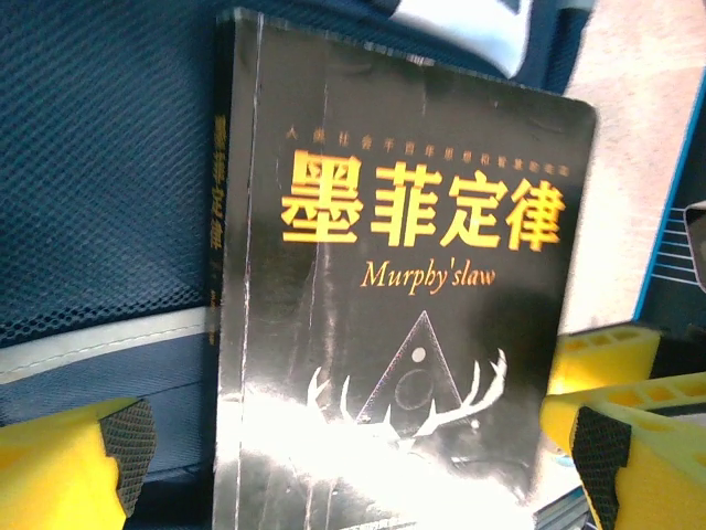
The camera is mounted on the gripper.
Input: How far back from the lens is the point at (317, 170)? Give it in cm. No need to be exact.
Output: 13 cm
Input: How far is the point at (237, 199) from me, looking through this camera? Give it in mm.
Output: 127 mm
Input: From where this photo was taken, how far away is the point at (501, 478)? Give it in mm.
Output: 186 mm
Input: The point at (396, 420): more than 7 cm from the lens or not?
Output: yes
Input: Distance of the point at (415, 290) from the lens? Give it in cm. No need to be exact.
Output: 15 cm
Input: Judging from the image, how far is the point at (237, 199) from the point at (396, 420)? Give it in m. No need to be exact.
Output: 0.10 m
